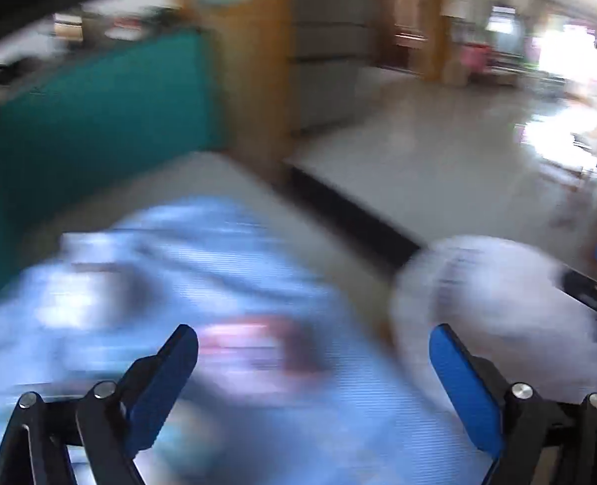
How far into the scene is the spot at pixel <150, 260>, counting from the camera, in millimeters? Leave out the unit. 336
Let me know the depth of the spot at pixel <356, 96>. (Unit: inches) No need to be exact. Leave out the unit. 74
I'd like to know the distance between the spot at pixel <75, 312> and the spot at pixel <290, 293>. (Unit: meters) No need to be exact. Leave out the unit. 0.22
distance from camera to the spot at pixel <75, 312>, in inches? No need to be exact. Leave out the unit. 9
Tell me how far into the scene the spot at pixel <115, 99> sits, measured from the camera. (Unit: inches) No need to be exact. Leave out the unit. 46
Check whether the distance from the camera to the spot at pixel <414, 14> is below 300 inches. Yes
